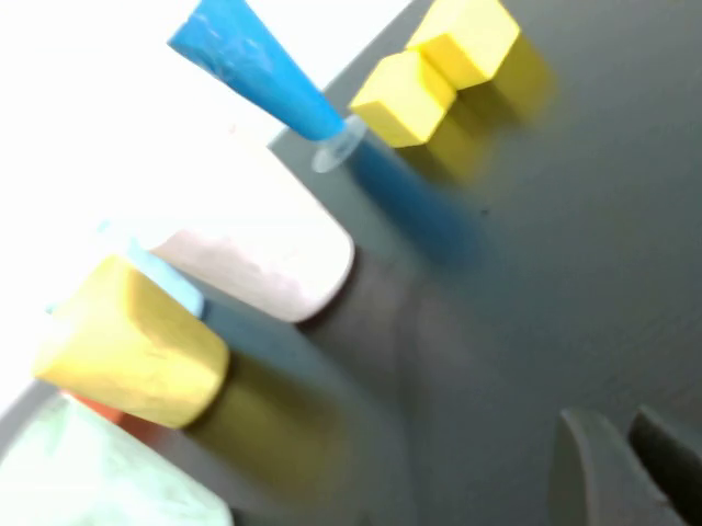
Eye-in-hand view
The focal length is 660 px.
Q1. Looking at this photo, would you say point [308, 39] is nearer to the camera than the pink cup @ [263, 263]? Return a boolean.
A1. False

Q2. Looking at this photo, would you say the green cup @ [99, 477] is nearer to the camera than point [477, 236]? Return a boolean.
A2. True

Q3. Looking at this photo, would you say point [289, 133] is nearer to the camera than point [530, 198]? Return a boolean.
A3. False

Q4. How much distance separates the camera from point [418, 326], in centimeters? Digits only.
A4. 26.9

Q5. Can you tell how far point [82, 445] is from the camera, in centimeters? Digits only.
A5. 23.6

Q6. Less than 49 centimeters between the lens and point [547, 225]? Return a boolean.
A6. True

Q7. Determine the distance from the pink cup @ [263, 263] to the green cup @ [99, 477]. (Unit: centimeters) Digits only.
A7. 11.5

